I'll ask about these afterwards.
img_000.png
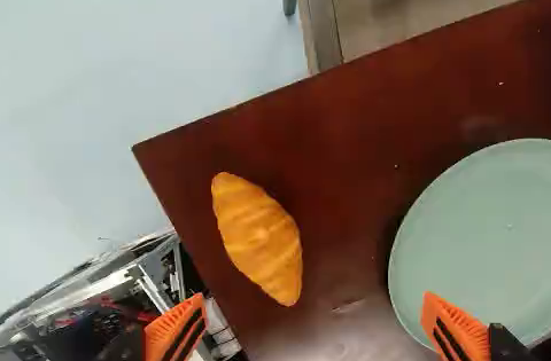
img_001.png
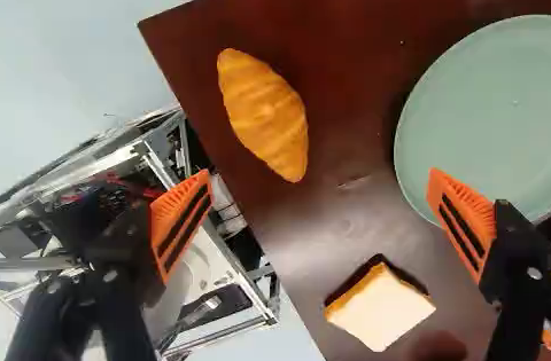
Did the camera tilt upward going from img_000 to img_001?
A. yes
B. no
B. no
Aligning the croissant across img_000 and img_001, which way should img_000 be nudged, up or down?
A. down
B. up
B. up
